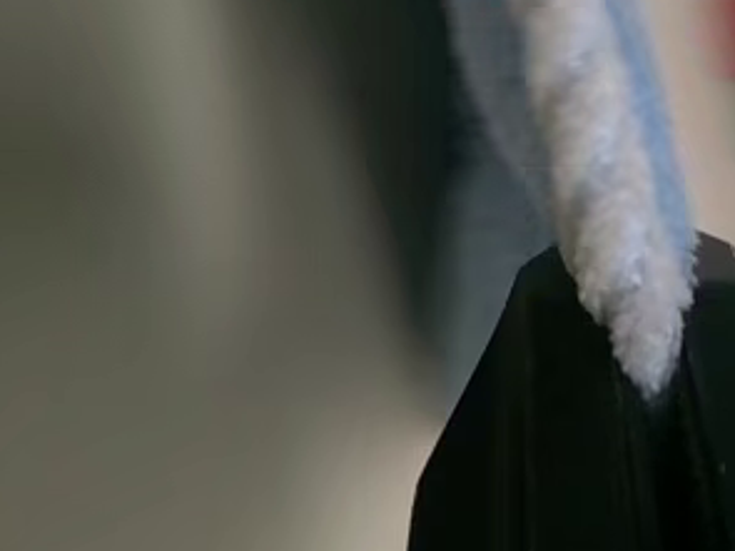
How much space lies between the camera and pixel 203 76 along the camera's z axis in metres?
0.134

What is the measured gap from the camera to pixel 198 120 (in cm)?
13.2

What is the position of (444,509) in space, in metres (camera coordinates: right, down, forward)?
(0.005, 0.014, 0.062)

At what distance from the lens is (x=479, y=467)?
0.063m

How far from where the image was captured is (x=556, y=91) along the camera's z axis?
69 millimetres

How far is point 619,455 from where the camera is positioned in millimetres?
61

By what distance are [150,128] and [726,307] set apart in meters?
0.081

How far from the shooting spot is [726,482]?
5.9 centimetres

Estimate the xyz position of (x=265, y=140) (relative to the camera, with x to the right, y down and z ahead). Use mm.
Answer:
(-14, -19, 142)

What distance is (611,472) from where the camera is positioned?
0.061 m

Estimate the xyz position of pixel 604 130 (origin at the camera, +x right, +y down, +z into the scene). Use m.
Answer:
(0.017, -0.010, 0.069)

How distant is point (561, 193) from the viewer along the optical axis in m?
0.070

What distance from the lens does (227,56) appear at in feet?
0.454
